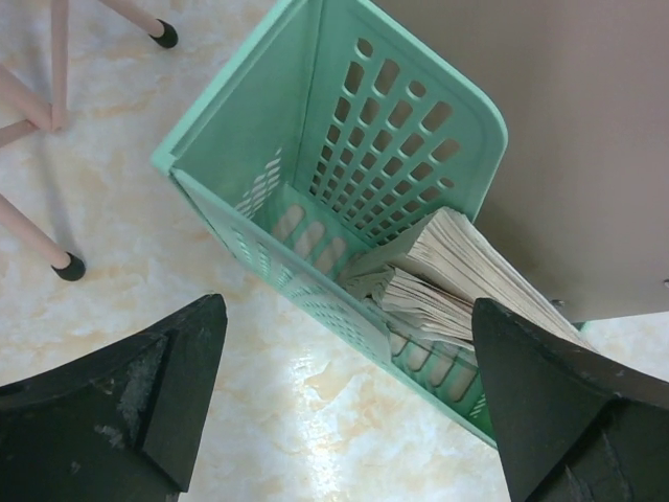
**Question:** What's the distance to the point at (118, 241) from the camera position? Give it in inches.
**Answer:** About 15.3in

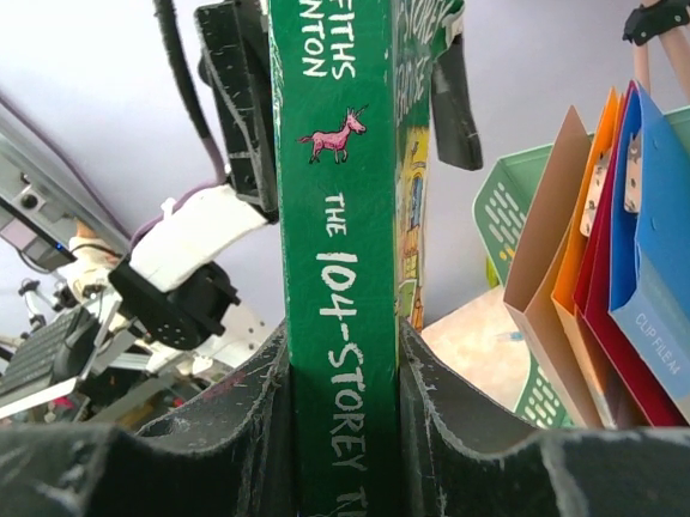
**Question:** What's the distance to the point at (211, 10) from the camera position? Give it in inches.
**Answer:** About 10.5in

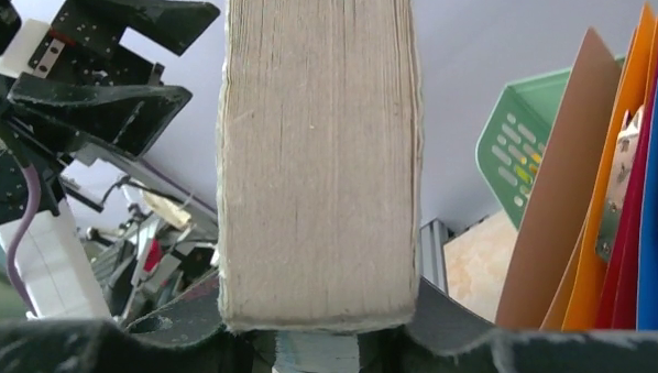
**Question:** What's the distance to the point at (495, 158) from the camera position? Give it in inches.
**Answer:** About 16.8in

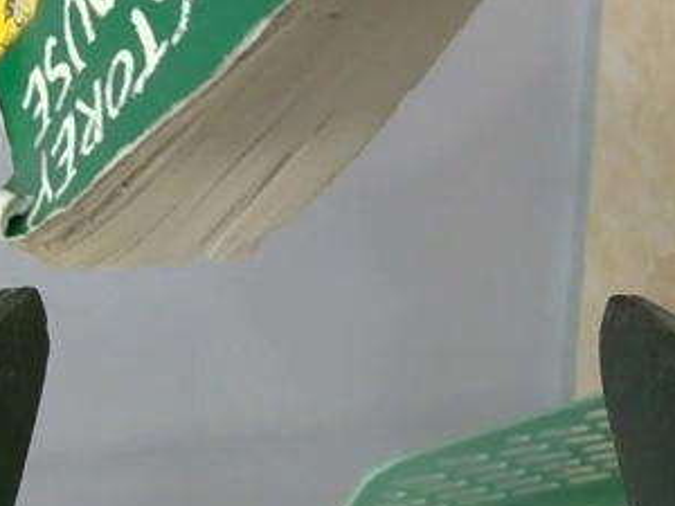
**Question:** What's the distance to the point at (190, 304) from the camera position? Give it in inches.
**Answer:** About 24.7in

